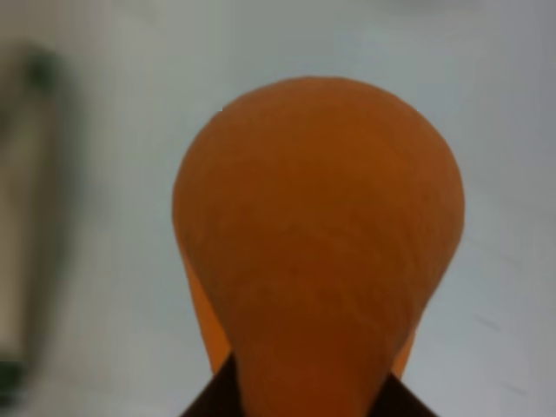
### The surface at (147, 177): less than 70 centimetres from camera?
yep

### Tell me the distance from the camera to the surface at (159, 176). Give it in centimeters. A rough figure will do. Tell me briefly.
The camera is 30 centimetres from the surface at (159, 176).

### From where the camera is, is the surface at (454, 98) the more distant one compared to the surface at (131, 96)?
nope

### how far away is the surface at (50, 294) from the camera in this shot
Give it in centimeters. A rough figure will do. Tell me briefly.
Its depth is about 33 centimetres.

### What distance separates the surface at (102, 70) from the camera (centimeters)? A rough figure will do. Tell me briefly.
It's roughly 30 centimetres from the lens.

